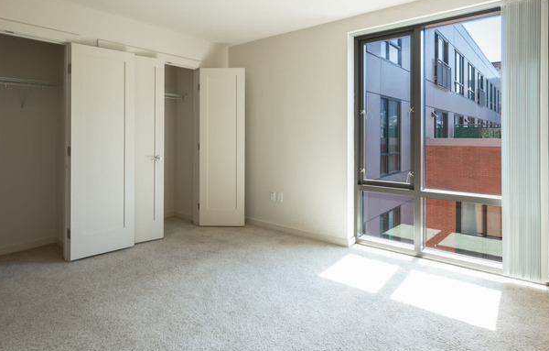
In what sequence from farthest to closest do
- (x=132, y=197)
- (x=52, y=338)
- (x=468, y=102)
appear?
(x=132, y=197), (x=468, y=102), (x=52, y=338)

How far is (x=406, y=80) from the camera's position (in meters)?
3.85

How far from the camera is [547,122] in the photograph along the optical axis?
2907 mm

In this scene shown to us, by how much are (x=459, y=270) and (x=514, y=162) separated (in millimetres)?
1132

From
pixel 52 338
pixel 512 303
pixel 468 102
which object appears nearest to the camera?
pixel 52 338

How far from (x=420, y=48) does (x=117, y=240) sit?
393 centimetres

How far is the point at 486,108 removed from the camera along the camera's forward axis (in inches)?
132

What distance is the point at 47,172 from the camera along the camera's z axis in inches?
168

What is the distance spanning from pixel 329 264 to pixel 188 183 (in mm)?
2867

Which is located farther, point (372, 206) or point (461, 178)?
point (372, 206)

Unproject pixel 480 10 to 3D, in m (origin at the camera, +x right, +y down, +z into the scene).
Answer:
(1.95, -1.55, 3.29)

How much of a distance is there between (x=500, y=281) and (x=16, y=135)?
5.18 m

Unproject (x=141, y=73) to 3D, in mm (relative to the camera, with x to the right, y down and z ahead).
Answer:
(-1577, -1205, 4147)

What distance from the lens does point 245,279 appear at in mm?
3178

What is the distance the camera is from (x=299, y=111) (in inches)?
177

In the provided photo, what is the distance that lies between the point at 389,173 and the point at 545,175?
1.47m

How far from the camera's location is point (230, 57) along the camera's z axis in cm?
532

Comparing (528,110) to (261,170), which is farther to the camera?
(261,170)

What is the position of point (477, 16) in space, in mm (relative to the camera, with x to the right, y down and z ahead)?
(1954, -1526, 3362)

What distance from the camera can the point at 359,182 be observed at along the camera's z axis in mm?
4263

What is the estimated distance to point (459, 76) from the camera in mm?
3552

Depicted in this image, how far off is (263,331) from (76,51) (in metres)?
3.24
